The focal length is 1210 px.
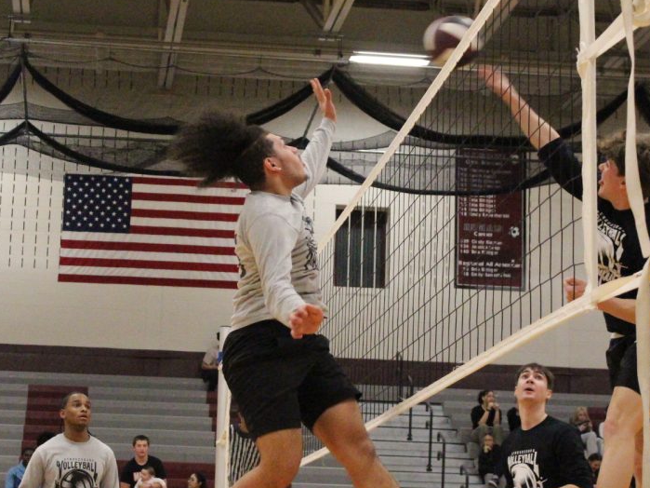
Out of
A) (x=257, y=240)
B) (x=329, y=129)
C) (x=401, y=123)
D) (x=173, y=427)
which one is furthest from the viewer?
(x=173, y=427)

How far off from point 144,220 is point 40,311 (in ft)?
7.48

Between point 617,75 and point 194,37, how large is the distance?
22.3 feet

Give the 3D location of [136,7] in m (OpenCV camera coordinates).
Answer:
(-3.16, -3.95, 20.04)

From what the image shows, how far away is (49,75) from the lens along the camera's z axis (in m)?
20.1

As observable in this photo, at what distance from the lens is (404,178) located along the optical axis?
48.0 feet

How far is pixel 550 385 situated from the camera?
7.00 meters

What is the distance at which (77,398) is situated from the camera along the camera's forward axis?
27.3 feet

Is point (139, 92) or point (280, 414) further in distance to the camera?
point (139, 92)

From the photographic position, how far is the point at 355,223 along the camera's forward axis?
19999 millimetres

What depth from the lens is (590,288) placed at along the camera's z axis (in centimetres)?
372

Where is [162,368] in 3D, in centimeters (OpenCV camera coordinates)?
(-269, 205, 2001)

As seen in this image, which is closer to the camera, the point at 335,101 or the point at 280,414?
the point at 280,414

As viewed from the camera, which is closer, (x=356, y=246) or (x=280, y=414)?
(x=280, y=414)

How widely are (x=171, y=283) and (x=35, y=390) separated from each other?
288cm

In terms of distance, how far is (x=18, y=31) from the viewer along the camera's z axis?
62.9ft

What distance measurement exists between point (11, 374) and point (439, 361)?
22.3ft

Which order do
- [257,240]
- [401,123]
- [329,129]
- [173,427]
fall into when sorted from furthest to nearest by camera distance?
1. [173,427]
2. [401,123]
3. [329,129]
4. [257,240]

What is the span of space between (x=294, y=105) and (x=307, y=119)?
17.6ft

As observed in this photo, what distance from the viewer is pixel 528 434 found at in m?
6.60

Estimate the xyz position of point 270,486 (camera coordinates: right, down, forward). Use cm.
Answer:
(-22, 96, 485)

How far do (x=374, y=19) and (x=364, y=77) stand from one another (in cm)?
216

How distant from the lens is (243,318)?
4.98 m
